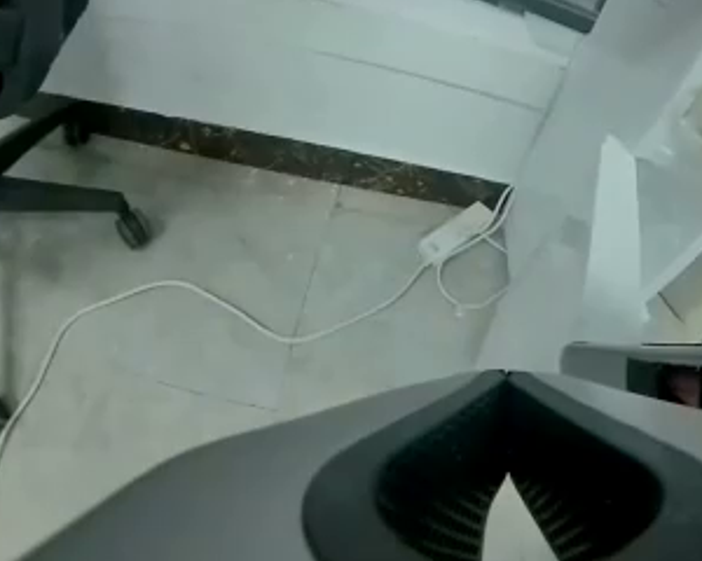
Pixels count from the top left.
Query: From this vantage point, how far off is pixel 644,38?
a) 24.6 cm
b) 13.9 cm
c) 43.5 cm
Result: a)
Query: How far off is pixel 696,24 from whoever took this picture?
a) 83.4 cm
b) 16.4 cm
c) 48.5 cm
d) 28.2 cm
Result: b)
Query: Next: depth of pixel 415,136 minus depth of pixel 569,82.
a) 42.9 cm
b) 20.0 cm
c) 92.3 cm
d) 9.3 cm
Result: b)
